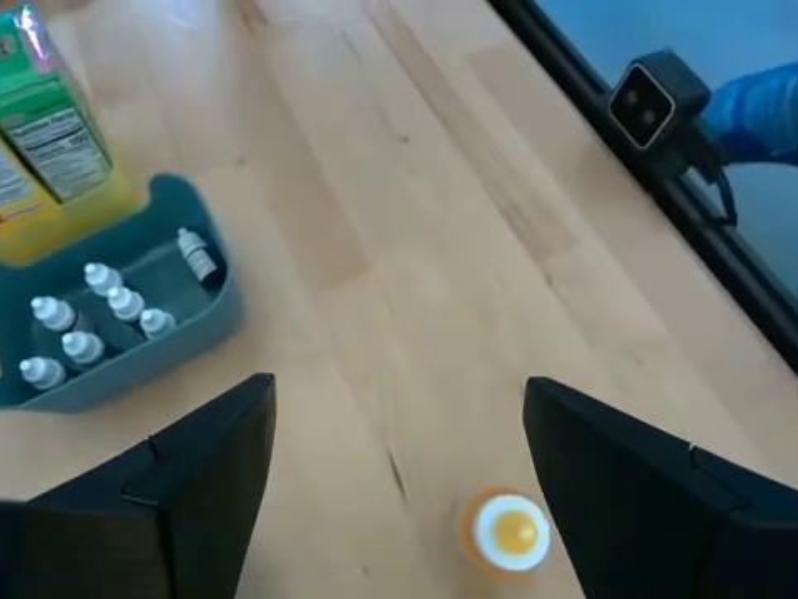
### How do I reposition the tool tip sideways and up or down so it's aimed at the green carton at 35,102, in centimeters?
17.4 centimetres left / 6.0 centimetres up

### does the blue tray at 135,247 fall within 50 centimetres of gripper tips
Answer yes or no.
Yes

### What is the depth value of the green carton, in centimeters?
Around 27.8 centimetres

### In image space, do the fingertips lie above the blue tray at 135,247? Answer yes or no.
No

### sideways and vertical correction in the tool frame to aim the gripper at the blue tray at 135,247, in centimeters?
15.5 centimetres left / 3.1 centimetres down

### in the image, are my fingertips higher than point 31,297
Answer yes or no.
No

